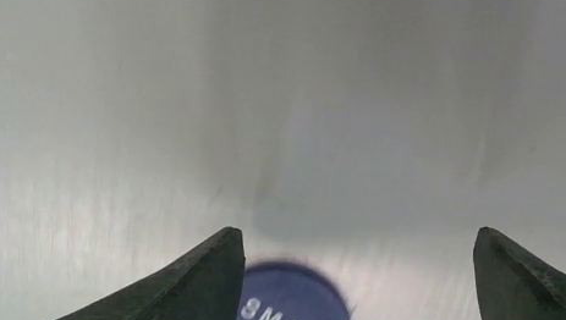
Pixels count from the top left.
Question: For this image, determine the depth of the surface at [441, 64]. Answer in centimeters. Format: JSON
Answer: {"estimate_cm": 14.8}

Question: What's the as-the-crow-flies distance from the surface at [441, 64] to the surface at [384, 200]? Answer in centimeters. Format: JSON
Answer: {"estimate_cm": 4.5}

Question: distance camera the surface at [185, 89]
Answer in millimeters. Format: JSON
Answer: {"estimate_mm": 155}

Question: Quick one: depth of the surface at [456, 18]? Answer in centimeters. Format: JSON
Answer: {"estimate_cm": 14.4}

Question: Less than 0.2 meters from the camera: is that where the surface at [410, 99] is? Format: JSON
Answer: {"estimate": true}

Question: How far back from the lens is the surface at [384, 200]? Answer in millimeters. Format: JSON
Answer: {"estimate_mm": 160}

